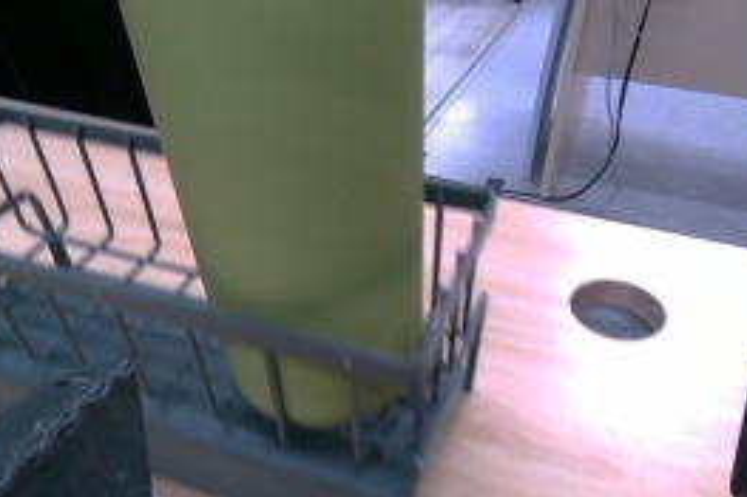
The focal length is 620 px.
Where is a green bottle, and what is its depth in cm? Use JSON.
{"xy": [282, 78], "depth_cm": 13.6}
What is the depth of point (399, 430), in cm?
21.6
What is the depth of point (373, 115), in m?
0.149
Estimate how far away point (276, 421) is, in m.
0.204
